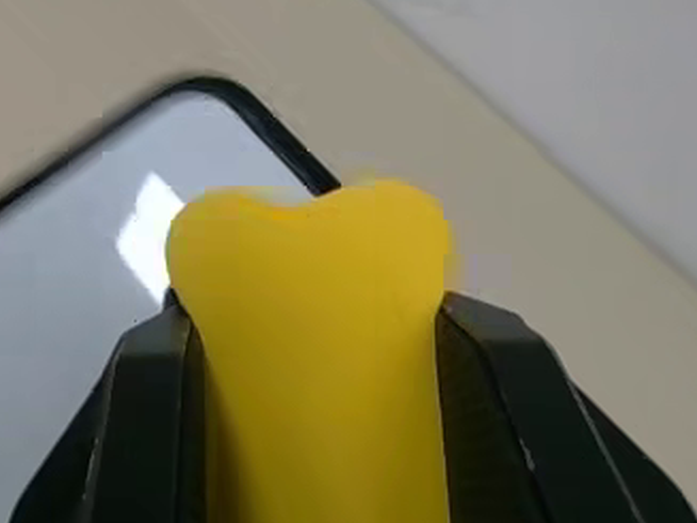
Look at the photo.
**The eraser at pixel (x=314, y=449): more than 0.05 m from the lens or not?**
Yes

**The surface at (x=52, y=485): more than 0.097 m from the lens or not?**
No

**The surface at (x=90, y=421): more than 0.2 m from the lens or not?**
No

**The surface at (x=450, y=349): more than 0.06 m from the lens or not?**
Yes

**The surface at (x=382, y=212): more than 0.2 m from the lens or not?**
No

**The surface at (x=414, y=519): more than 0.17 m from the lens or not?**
No

